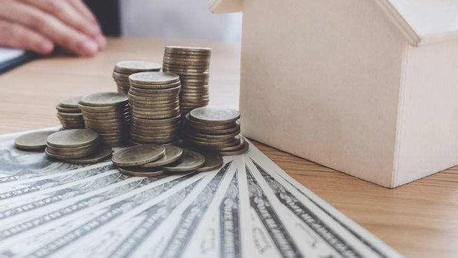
The physical length of the coin at (138, 155) comes to roughly 24 mm.
The estimated depth of the wooden house model at (372, 46) from the camera is 283 mm.
